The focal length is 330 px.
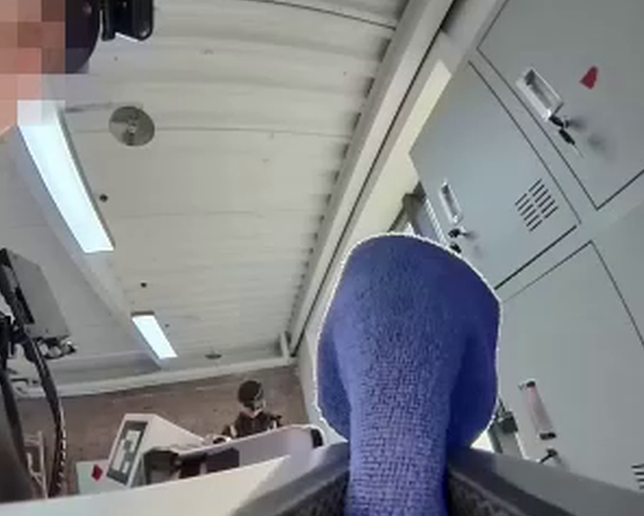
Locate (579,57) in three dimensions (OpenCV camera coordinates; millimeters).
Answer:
(346, -306, 345)

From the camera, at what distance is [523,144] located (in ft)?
1.534

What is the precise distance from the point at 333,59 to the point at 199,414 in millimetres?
4424

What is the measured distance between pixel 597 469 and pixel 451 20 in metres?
1.680

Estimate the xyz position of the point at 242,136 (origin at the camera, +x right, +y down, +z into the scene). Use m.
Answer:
(-0.476, -0.705, 1.937)

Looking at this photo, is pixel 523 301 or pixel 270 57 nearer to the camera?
pixel 523 301

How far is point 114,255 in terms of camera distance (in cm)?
259.7

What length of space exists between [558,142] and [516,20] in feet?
0.831

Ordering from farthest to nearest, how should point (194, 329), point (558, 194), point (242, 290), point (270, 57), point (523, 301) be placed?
point (194, 329) → point (242, 290) → point (270, 57) → point (523, 301) → point (558, 194)

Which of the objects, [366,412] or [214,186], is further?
[214,186]

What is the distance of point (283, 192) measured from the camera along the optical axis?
2.411m

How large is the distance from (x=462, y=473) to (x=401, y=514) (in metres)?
0.020

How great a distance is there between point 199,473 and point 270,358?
4.695 metres

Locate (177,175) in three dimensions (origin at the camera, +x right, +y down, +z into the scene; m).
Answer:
(-0.915, -0.519, 2.086)

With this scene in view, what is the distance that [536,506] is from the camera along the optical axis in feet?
0.164

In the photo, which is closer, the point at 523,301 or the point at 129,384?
the point at 523,301

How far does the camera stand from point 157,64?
1462 millimetres

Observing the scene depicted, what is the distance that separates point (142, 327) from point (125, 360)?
4.973 feet

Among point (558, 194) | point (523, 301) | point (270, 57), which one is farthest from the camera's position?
point (270, 57)

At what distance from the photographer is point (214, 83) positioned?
63.84 inches

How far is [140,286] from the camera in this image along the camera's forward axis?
304.6 cm

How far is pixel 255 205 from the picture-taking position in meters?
2.473

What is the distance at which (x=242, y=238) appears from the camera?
2.768 metres
